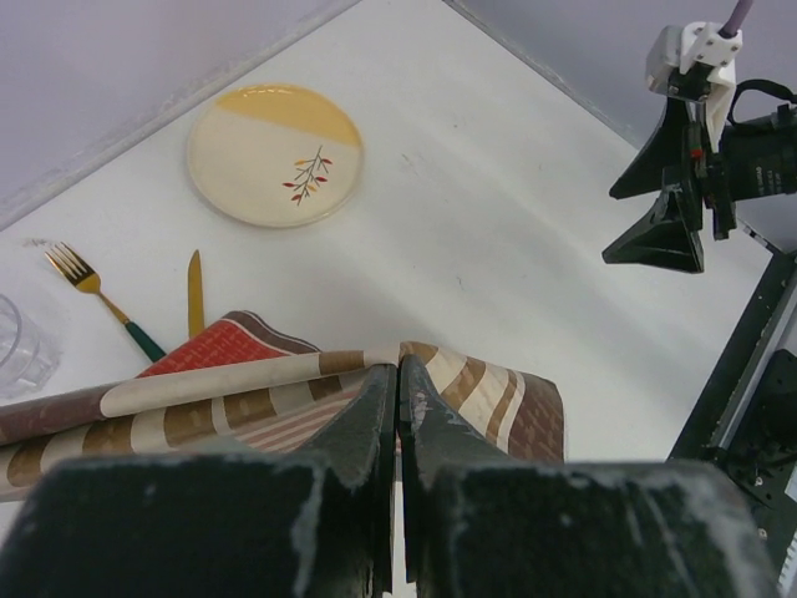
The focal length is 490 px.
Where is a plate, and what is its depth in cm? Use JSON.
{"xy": [275, 152], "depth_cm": 59.7}
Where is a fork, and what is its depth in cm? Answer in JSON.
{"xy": [67, 262], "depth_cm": 50.2}
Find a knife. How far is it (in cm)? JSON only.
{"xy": [194, 268], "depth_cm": 52.7}
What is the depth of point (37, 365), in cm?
42.8
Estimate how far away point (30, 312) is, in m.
0.478
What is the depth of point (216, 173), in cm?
57.1
